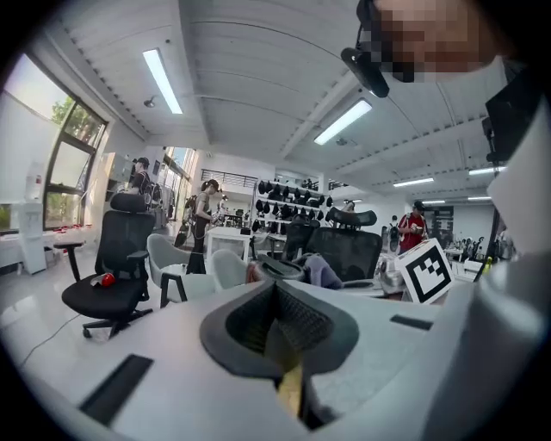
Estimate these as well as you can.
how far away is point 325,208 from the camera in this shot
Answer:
3.36 m
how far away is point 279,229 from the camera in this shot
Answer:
2.95 m
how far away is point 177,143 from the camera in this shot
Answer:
2.67 m
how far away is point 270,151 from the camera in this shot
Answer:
3.40 m
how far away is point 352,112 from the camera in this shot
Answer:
1.30 m
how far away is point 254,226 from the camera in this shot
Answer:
2.71 m
